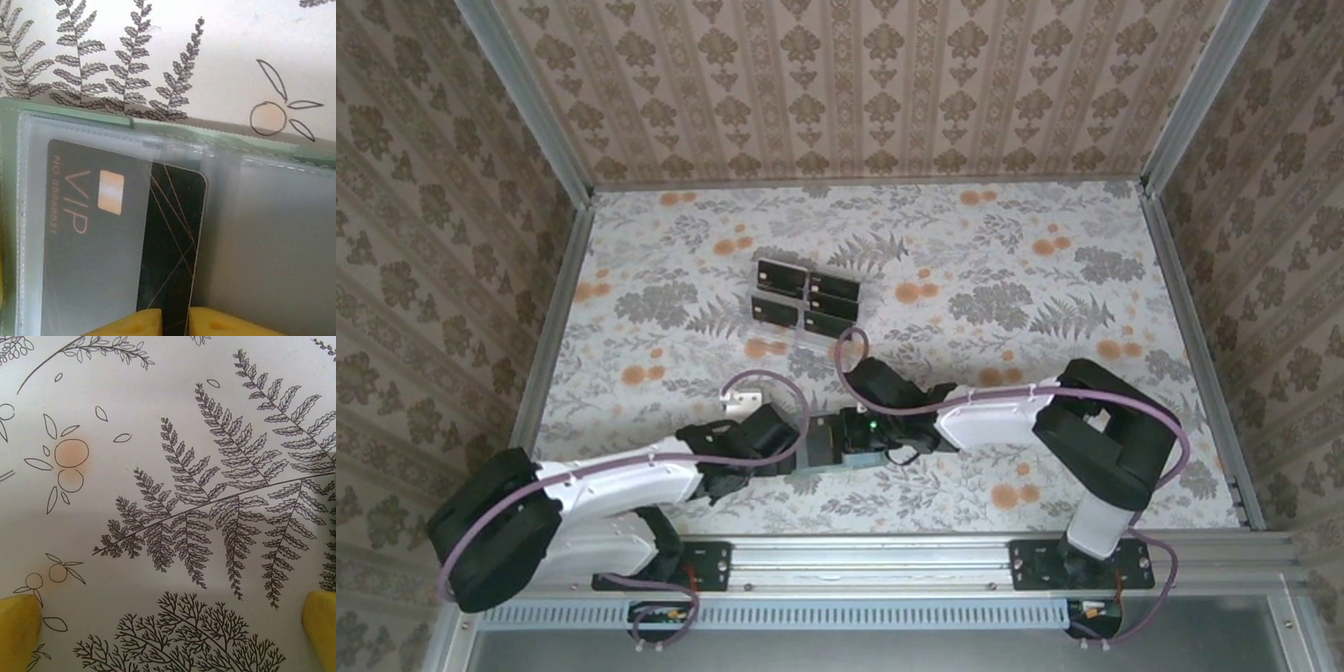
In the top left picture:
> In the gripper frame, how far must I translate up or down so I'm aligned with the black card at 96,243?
up: 0.9 cm
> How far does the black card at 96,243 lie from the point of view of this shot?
approx. 11.2 cm
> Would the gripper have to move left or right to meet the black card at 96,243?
left
